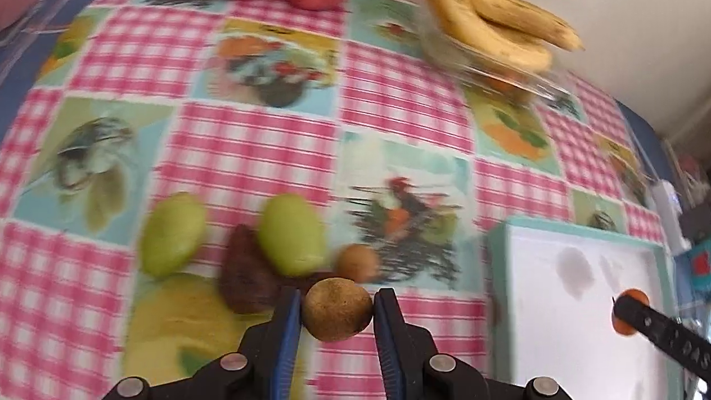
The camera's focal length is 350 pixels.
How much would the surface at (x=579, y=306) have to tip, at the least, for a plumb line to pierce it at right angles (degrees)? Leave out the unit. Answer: 2
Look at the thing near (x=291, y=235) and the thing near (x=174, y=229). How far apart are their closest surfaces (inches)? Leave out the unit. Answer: 1.2
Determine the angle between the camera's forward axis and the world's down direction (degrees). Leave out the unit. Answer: 29
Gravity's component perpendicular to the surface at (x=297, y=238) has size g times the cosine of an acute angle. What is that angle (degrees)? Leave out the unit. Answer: 12
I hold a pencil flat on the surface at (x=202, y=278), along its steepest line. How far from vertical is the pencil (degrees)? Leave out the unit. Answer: 90
